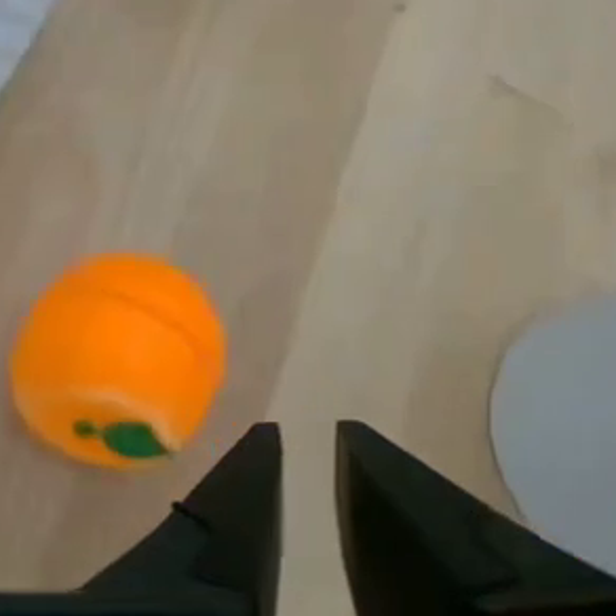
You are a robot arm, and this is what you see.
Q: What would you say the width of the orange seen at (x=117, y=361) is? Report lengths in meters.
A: 0.048 meters.
